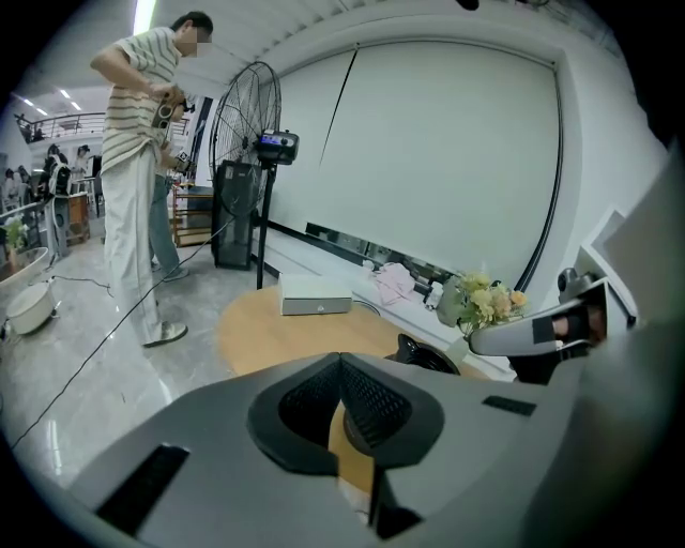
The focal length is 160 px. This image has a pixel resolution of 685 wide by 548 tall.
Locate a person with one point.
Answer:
(134, 172)

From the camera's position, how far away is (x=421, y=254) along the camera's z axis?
1.039 m

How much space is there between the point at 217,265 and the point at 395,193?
179.7cm

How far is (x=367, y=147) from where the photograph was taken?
1.007m

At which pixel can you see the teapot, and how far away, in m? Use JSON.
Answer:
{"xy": [424, 354], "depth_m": 0.198}

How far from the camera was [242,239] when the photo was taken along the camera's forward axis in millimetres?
1474

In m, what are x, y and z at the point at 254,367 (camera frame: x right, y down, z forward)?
(-0.192, 0.199, 0.301)

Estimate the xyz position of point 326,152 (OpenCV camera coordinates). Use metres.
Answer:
(-0.127, -1.068, 1.176)

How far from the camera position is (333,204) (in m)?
1.269

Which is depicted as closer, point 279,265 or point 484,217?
point 484,217

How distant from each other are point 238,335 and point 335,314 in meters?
0.318

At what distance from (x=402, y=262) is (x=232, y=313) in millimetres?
1105

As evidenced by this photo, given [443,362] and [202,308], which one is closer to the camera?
[443,362]

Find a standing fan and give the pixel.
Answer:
[244, 140]

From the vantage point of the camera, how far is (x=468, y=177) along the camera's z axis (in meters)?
0.760

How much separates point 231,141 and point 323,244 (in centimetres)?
193.5

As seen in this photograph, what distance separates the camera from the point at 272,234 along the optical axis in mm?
1659

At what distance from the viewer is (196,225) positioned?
1.767 m

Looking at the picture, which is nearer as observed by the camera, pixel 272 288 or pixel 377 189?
pixel 272 288

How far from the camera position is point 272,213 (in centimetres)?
171.2
